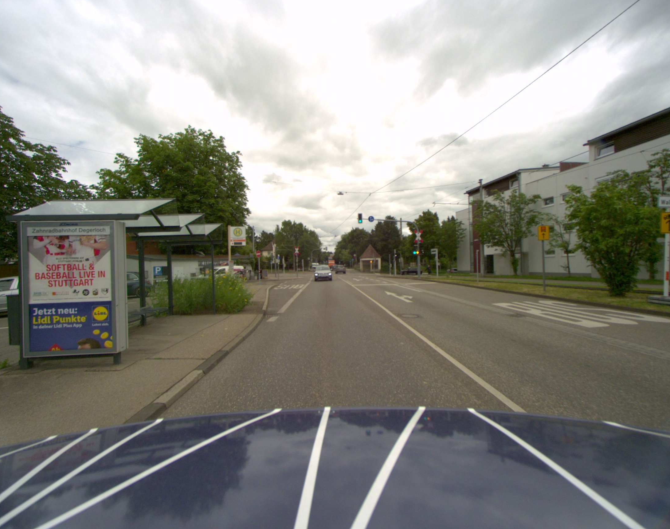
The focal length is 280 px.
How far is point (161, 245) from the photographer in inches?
277

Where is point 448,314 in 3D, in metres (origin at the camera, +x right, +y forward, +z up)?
(3.75, 9.38, -1.66)

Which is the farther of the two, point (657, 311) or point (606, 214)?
point (606, 214)

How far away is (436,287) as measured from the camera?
18.8m

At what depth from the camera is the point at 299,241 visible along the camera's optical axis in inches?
3074

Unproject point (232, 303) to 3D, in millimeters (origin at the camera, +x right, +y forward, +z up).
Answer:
(-3363, 8992, -1275)

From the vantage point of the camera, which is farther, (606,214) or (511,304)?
(511,304)

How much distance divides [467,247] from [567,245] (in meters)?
20.6

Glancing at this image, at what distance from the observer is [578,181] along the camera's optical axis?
24549mm

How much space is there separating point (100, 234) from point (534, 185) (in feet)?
114

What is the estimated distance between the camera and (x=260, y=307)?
11.2 m

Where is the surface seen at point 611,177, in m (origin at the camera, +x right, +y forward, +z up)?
(20.80, 21.74, 6.56)

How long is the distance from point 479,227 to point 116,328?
31308 millimetres

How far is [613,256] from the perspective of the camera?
31.9ft

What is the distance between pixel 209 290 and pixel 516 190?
3136 centimetres

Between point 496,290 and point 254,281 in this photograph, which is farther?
point 254,281

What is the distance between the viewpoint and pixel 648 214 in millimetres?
9771

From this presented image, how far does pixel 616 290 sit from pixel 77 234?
1478 cm

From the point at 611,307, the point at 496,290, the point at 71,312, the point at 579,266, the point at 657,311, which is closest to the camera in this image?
the point at 71,312

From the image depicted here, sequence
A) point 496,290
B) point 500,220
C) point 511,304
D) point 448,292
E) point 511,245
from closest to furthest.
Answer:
point 511,304 → point 496,290 → point 448,292 → point 500,220 → point 511,245

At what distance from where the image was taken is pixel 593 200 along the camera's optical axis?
9.38 meters

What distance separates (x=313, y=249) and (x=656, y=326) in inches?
2667

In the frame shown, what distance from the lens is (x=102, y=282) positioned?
4068 millimetres
